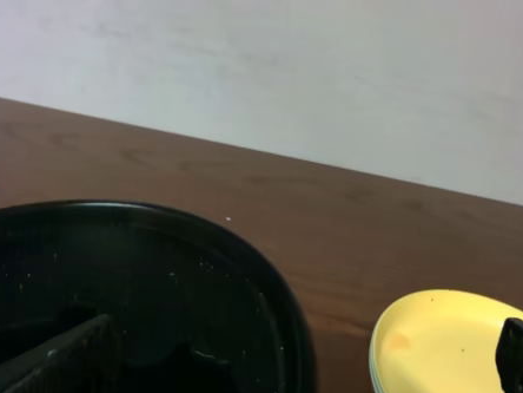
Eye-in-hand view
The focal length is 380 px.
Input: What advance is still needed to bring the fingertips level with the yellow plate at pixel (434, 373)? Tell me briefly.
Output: Around 0.143 m to go.
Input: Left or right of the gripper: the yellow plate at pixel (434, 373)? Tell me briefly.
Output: Looks like right.
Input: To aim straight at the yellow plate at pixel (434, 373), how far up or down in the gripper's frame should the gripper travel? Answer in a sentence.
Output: Move 0.163 m down.
